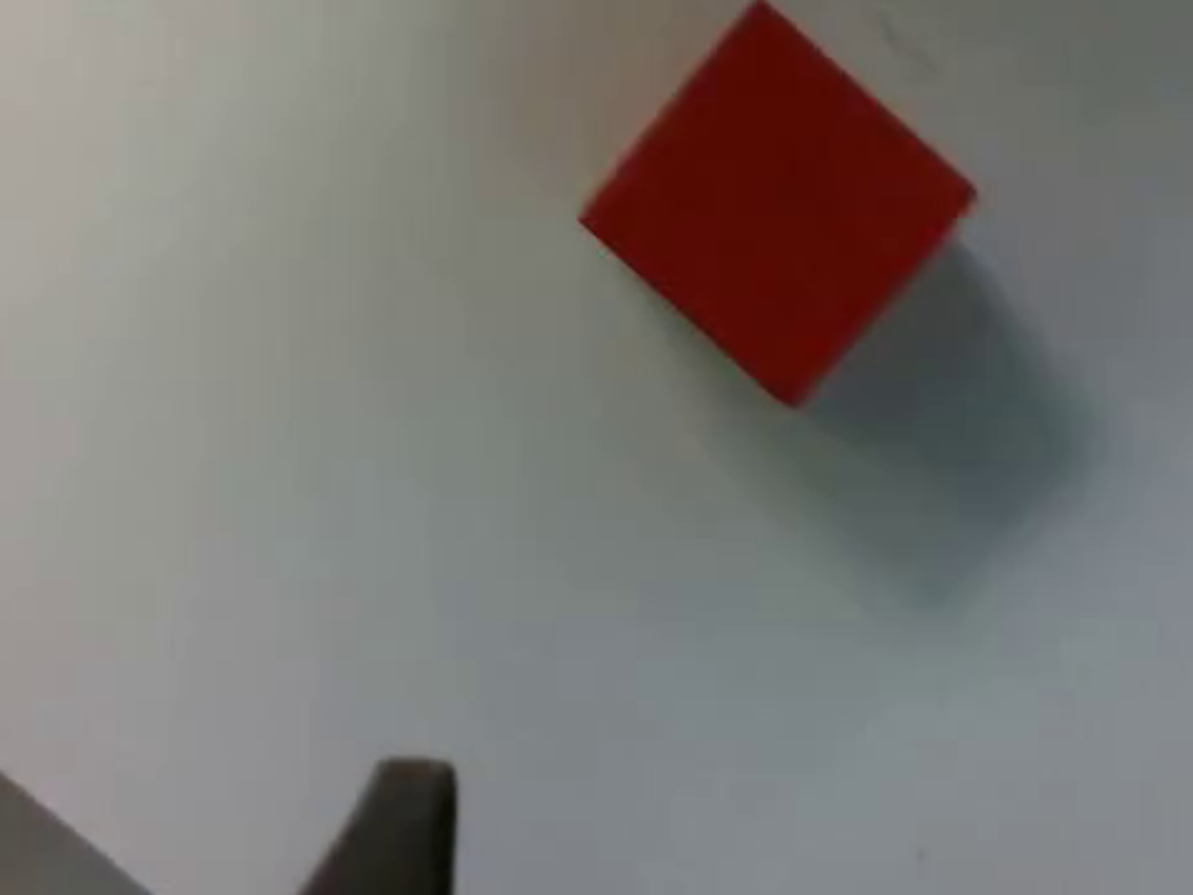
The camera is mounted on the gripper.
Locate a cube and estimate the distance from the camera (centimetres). (778, 196), 25.9 cm
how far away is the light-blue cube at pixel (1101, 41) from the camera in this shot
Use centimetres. No light-blue cube in view, so I can't say.
